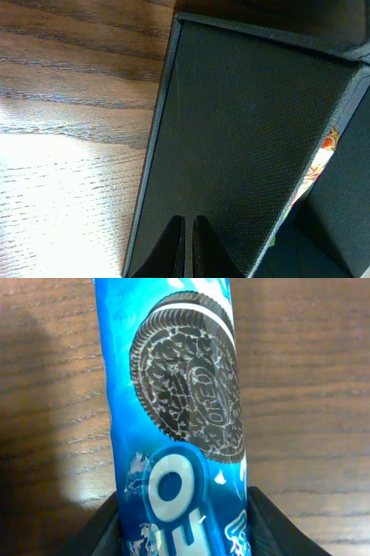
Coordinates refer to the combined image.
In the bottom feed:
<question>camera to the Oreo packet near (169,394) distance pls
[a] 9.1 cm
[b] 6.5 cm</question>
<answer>b</answer>
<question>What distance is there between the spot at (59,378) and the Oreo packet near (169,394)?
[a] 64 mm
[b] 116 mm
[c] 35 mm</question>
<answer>a</answer>
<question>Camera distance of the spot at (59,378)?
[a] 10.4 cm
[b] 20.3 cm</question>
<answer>a</answer>
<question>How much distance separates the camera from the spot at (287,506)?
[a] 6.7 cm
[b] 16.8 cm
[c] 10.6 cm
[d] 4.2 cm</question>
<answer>c</answer>
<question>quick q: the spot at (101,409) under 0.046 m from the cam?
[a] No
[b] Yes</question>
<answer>a</answer>
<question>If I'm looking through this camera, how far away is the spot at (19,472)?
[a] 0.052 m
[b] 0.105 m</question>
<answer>b</answer>
